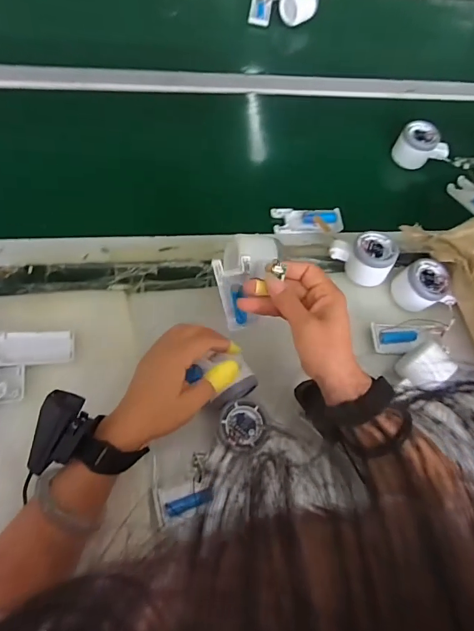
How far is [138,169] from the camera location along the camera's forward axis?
77.2cm

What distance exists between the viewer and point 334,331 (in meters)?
0.37

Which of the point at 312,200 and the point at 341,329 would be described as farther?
the point at 312,200

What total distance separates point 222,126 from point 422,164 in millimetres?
378

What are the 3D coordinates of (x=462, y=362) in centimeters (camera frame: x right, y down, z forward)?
(29.2, 6.2, 52.3)

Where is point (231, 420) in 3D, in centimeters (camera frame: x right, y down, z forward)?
(-0.6, 11.2, 42.8)

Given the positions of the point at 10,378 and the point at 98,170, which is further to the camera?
the point at 98,170

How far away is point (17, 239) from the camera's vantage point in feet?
1.84

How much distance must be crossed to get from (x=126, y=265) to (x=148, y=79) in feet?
1.35

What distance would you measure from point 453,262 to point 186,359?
0.36m

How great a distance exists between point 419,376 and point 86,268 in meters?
0.44

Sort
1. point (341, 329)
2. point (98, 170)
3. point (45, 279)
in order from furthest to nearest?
1. point (98, 170)
2. point (45, 279)
3. point (341, 329)

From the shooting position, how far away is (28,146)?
2.083 feet

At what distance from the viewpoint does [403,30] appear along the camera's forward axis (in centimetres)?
96.0

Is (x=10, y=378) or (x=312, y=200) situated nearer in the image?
(x=10, y=378)

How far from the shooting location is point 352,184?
76.6 cm

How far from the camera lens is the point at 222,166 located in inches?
32.17

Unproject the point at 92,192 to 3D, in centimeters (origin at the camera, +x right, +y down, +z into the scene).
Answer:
(-26.2, -22.3, 72.9)

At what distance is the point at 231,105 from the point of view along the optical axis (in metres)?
0.77

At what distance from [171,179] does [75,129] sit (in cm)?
19.1

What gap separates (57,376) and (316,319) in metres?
0.30

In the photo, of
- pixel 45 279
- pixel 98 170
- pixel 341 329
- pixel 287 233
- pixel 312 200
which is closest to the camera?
pixel 341 329

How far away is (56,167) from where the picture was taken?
0.68 meters
